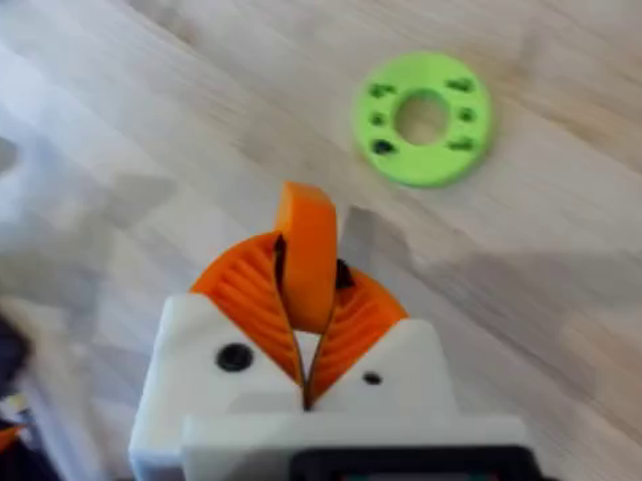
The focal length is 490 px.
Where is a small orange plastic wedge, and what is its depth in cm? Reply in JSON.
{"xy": [306, 222], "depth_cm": 18.9}
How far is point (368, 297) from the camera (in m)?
0.174
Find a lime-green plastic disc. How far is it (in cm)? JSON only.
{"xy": [421, 166], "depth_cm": 32.2}
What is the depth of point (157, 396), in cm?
12.7
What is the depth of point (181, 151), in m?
0.388
